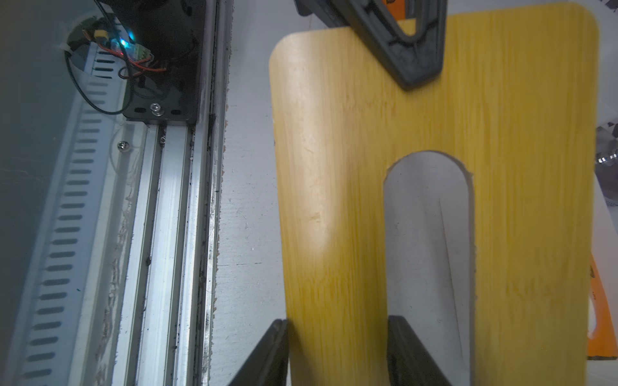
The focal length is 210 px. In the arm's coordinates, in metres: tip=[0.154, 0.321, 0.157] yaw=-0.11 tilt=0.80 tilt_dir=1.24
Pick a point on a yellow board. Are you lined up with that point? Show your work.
Yellow board: at (505, 113)
Where the gripper would land if lowered straight down: (324, 323)
Error right in the image ≈ 0.061 m
Error up in the image ≈ 0.075 m
Image right, in the arm's axes = (cos(yaw), sin(yaw)) = (cos(-0.11), sin(-0.11)) = (0.994, -0.110)
Image up, in the arm's axes = (-sin(yaw), cos(yaw)) = (0.110, 0.994)
Move = error right × image right + error up × image up = 0.061 × (0.994, -0.110) + 0.075 × (0.110, 0.994) = (0.069, 0.068) m
Target = tip + move = (0.154, 0.321) + (0.069, 0.068) = (0.223, 0.389) m
Distance to move = √(0.069² + 0.068²) = 0.097 m
Lined up (within 0.02 m)? 0.097 ≥ 0.02, so no
